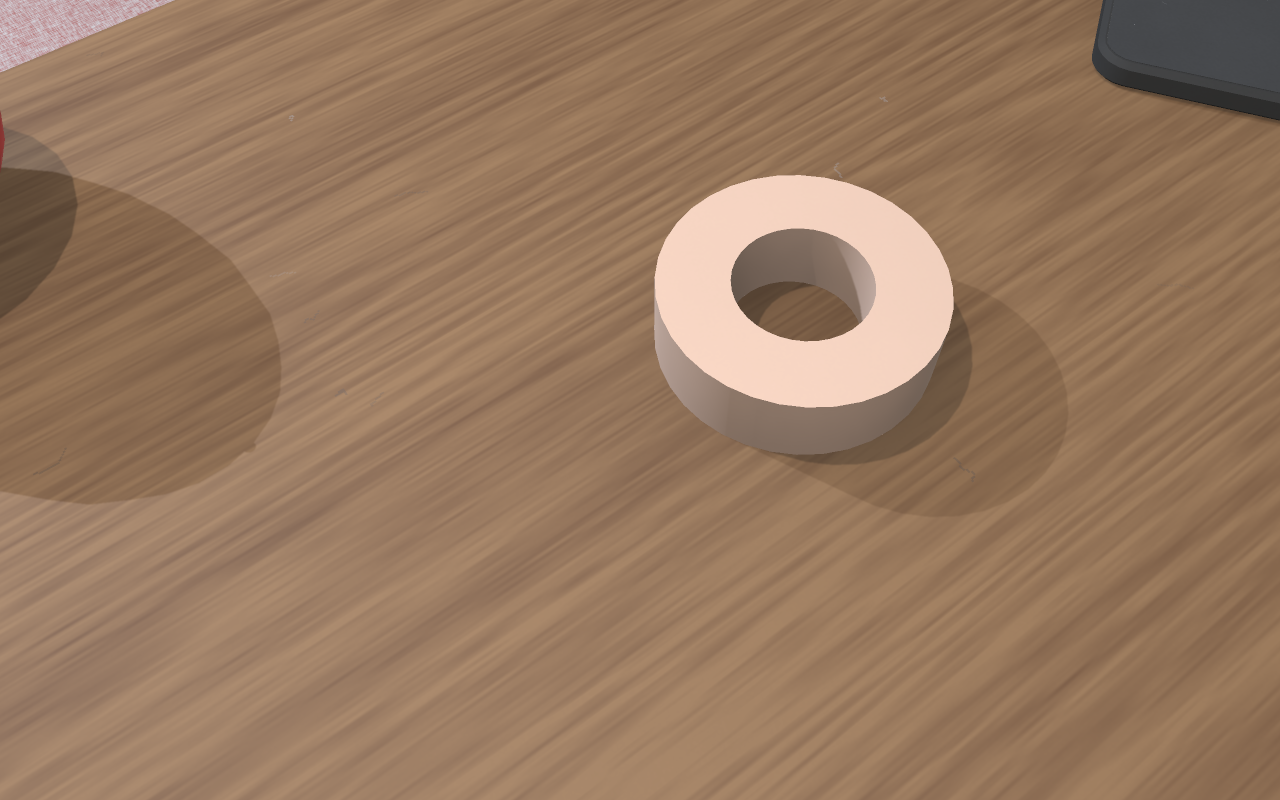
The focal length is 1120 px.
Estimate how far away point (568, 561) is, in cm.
23.2
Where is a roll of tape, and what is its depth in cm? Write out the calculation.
Position in the image: (784, 374)
Opposite edges: (654, 315), (951, 315)
Size in pixels = 951 - 654 = 297 px
Physical size ≈ 6.4 cm
Depth = focal length × physical size / size in pixels = 1120 × 6.4 / 297 = 24.1 cm
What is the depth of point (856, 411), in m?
0.234
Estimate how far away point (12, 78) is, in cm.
31.4
